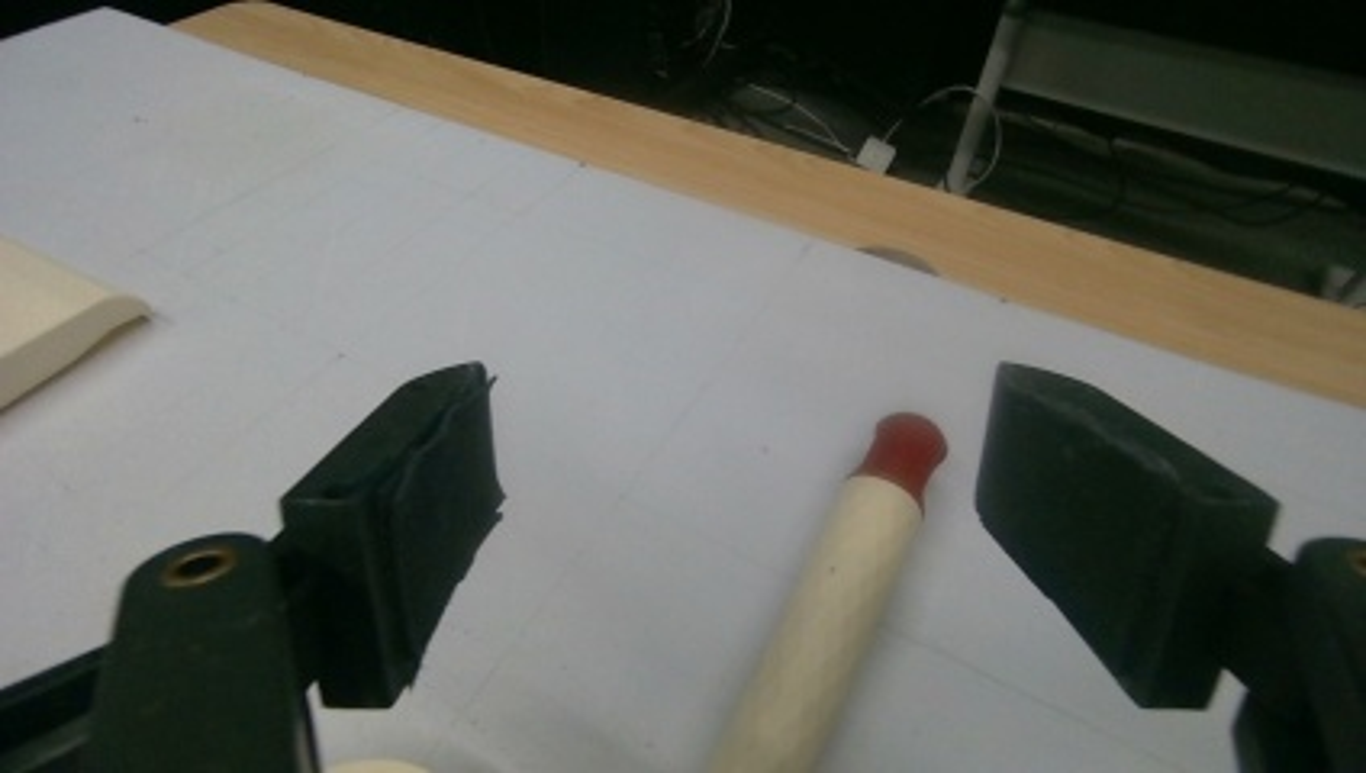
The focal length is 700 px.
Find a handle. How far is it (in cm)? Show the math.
Position in the image: (784, 716)
Opposite edges: (798, 585), (874, 621)
Apparent size = √((874 - 798)² + (621 - 585)²) = 84 px
Physical size ≈ 2.0 cm
Distance from the camera = focal length · physical size / apparent size = 700 · 2.0 / 84 = 16.7 cm
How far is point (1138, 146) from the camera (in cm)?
159.8
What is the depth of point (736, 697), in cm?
17.3
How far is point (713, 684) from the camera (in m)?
0.175
